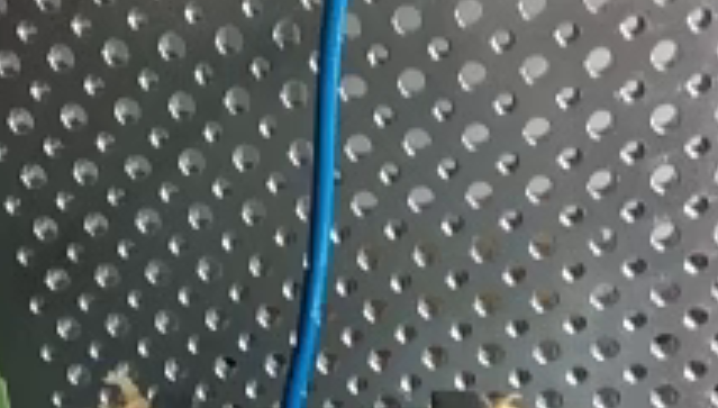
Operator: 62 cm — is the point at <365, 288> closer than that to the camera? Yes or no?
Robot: Yes.
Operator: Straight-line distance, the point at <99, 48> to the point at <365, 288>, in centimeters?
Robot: 12.5 cm.
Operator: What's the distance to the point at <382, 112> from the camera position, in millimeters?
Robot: 352 mm.
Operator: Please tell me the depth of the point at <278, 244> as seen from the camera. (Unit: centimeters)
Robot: 36.6 cm.
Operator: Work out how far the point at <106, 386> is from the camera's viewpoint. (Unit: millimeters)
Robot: 389 mm.
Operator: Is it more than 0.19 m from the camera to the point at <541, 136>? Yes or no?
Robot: Yes.
